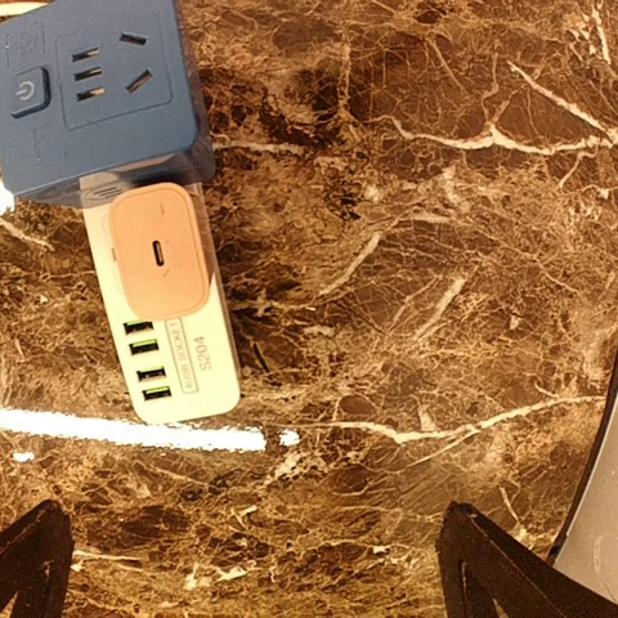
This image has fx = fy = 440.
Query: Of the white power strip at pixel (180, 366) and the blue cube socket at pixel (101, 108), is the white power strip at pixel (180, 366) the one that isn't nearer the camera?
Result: Yes
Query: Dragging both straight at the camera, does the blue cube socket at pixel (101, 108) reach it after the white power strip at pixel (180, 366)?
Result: No
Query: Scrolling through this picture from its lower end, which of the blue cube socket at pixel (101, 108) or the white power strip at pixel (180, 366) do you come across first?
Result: The white power strip
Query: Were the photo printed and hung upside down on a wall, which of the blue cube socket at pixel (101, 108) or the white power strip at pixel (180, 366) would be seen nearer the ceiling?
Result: The white power strip
